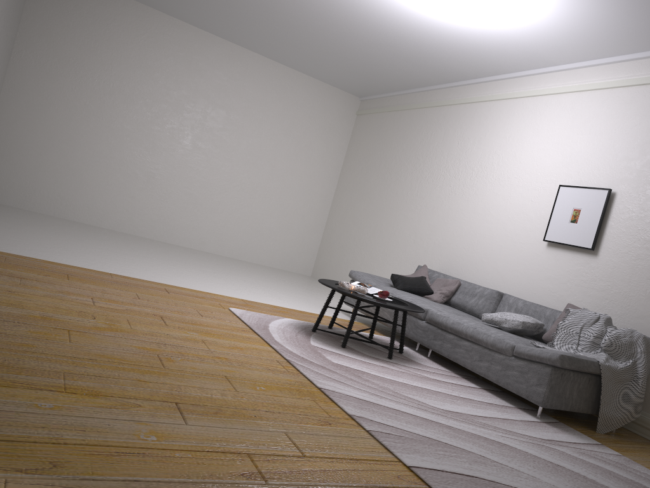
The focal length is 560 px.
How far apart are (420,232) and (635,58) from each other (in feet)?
10.5

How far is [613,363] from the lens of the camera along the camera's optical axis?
4125mm

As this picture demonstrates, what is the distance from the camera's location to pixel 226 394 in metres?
2.64

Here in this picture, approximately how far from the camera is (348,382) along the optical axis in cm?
343

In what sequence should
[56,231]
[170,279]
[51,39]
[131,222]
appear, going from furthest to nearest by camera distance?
[131,222] > [51,39] > [56,231] > [170,279]

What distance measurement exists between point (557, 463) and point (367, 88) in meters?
7.08

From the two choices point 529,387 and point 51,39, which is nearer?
point 529,387

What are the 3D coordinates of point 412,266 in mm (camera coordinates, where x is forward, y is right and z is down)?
(7383, 859, 288)

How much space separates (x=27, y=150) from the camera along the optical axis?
756 cm

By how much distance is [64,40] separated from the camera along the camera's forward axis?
7567 millimetres

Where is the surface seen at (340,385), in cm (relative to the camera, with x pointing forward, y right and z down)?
(331, -4, 83)

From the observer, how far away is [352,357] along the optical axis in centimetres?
416

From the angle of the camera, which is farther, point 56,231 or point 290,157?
point 290,157

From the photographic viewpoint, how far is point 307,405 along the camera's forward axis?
9.22ft

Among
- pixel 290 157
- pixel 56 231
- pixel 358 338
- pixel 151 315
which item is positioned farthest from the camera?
pixel 290 157

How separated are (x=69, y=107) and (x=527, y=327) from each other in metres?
6.63

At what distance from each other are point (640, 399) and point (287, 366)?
2632 mm

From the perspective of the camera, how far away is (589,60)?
5594 mm

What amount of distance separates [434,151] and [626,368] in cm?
416

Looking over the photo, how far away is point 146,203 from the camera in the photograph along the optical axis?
8.37m

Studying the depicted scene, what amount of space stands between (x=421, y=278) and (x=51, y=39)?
19.1 feet

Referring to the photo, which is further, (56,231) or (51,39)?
(51,39)

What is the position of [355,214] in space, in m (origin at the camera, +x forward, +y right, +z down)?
(8.99, 0.13, -0.48)
